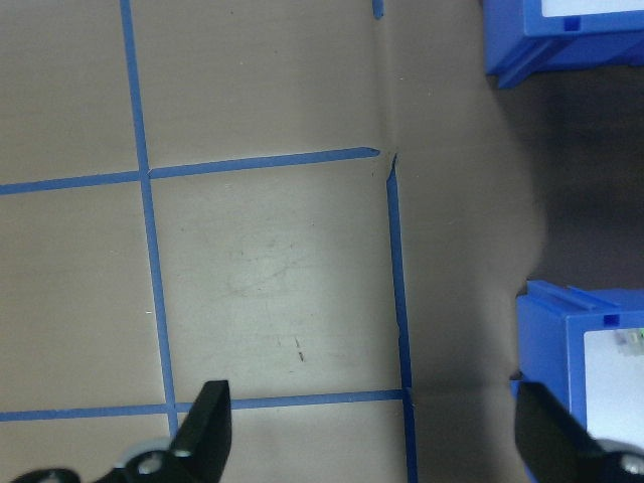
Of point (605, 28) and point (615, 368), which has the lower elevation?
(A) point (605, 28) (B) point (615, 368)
B
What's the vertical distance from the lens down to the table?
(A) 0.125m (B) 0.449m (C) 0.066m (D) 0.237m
B
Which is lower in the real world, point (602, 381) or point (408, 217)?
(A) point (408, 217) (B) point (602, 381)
A
